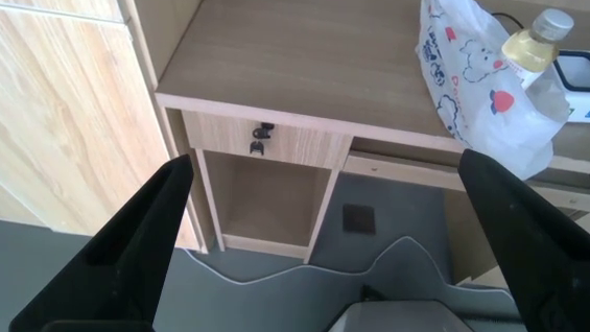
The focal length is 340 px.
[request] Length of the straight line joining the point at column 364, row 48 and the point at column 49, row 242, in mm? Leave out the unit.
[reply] 1117
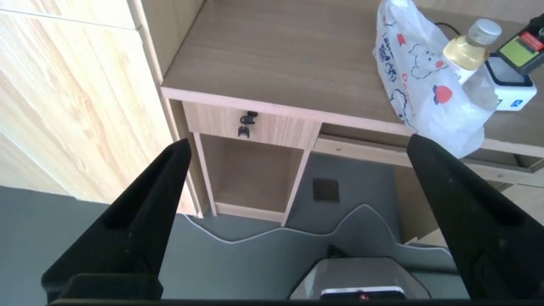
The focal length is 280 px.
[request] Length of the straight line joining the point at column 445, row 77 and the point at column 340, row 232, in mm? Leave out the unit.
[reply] 828
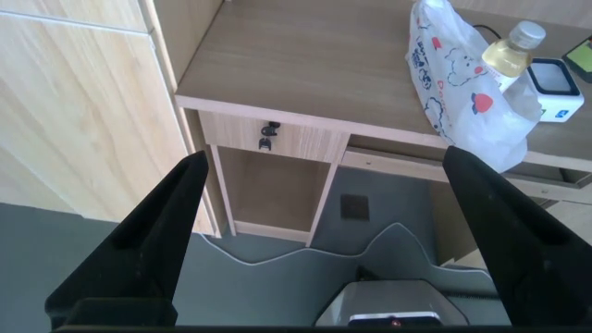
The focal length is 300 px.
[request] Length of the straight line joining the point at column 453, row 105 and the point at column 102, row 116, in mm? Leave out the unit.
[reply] 628
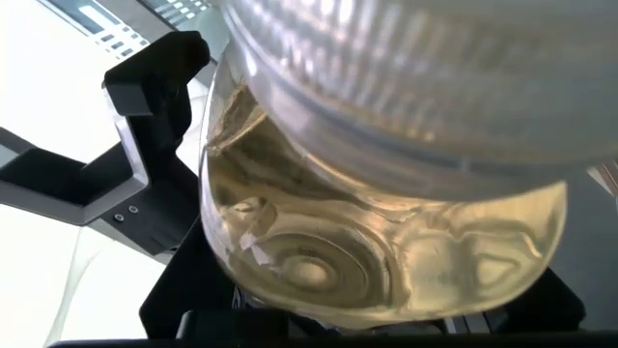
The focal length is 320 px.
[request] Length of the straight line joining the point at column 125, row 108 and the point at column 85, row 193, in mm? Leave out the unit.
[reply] 124
